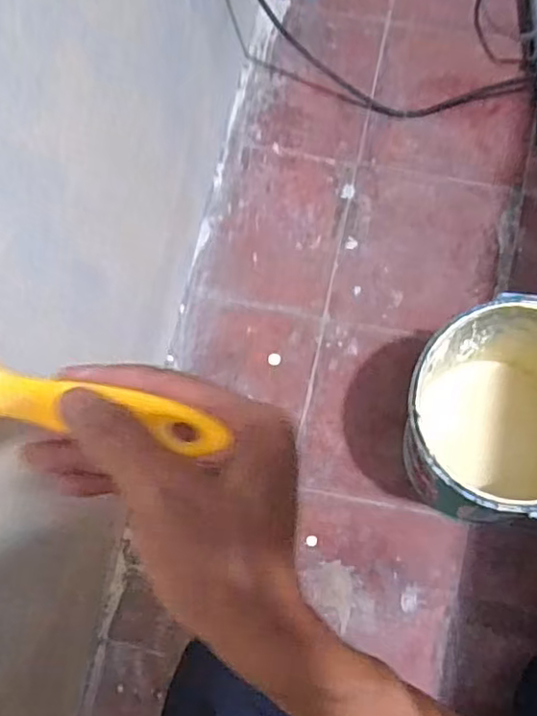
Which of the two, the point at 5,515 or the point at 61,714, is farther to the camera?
the point at 61,714

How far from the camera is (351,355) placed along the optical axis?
741mm

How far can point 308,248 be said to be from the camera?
791mm

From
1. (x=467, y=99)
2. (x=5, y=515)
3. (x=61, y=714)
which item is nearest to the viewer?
(x=5, y=515)

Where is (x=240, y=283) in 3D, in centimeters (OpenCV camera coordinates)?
(-2.7, -8.1, 78.9)

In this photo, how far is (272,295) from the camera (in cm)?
78.0

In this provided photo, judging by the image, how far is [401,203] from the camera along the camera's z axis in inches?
31.10

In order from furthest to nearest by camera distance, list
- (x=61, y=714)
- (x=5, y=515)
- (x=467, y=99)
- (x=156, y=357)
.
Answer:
(x=467, y=99) → (x=156, y=357) → (x=61, y=714) → (x=5, y=515)

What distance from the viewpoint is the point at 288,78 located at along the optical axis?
0.866 meters

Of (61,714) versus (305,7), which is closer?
(61,714)

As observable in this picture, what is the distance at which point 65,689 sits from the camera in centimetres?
62.2

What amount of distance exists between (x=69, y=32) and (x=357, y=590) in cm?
54.0

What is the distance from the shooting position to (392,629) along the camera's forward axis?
63.5cm

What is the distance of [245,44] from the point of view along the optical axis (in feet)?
2.869

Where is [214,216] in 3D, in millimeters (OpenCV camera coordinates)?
(-56, -158, 818)

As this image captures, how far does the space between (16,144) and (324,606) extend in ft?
1.608

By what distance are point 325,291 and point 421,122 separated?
240mm

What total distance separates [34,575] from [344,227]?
1.651 feet

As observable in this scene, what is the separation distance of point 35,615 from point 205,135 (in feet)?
1.781

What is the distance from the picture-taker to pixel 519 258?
2.446 feet

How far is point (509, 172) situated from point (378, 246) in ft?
0.595

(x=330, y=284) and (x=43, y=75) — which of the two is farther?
(x=330, y=284)

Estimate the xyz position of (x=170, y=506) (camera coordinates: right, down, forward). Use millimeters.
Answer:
(-33, 52, 225)
